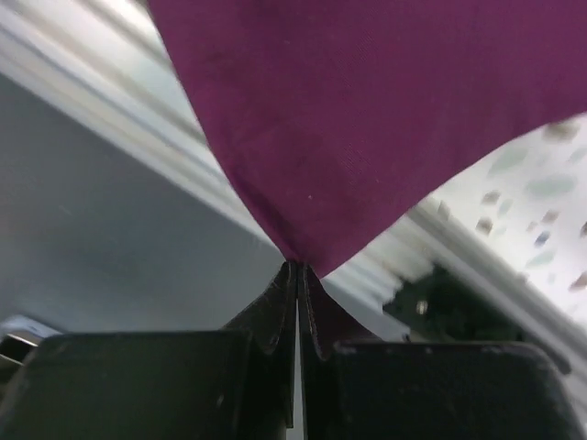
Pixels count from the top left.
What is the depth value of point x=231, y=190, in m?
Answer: Around 0.254 metres
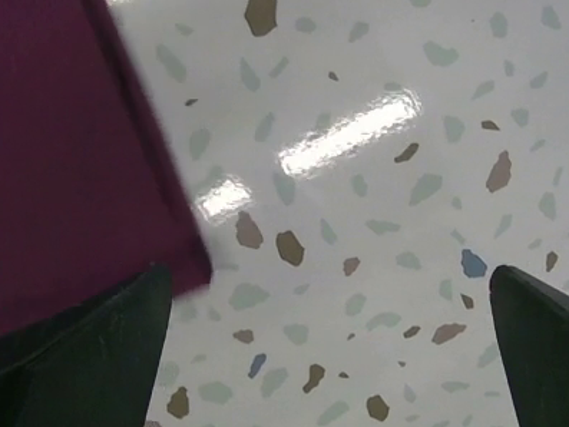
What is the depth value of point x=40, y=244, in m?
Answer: Around 0.263 metres
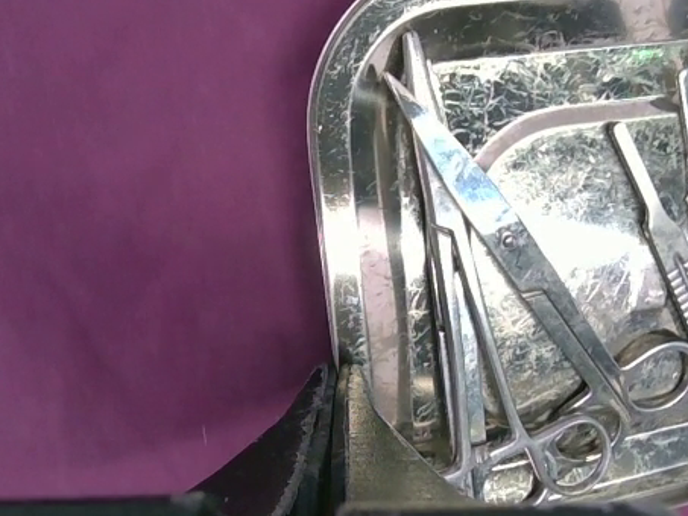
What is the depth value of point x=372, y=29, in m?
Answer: Around 0.123 metres
